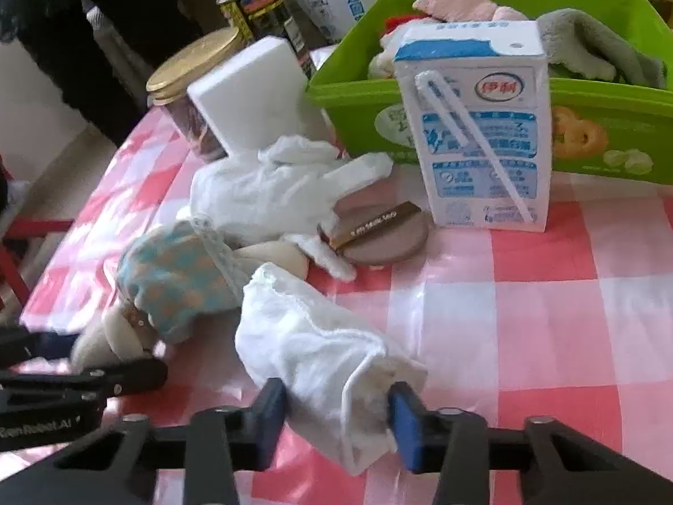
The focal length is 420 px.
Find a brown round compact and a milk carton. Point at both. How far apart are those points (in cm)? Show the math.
Brown round compact: at (382, 239), depth: about 22.3 cm
Milk carton: at (478, 125), depth: about 16.6 cm
Difference in the image plane: about 5.8 cm
Depth difference = 22.3 - 16.6 = 5.7 cm
Straight-line distance = sqrt(difference in the image plane^2 + depth difference^2) = sqrt(5.8^2 + 5.7^2) = 8.1 cm
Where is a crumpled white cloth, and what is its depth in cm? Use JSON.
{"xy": [325, 352], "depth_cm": 13.3}
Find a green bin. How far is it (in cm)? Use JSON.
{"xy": [631, 137], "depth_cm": 17.7}
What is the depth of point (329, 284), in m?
0.233
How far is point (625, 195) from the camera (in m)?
0.196
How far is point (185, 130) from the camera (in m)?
0.291
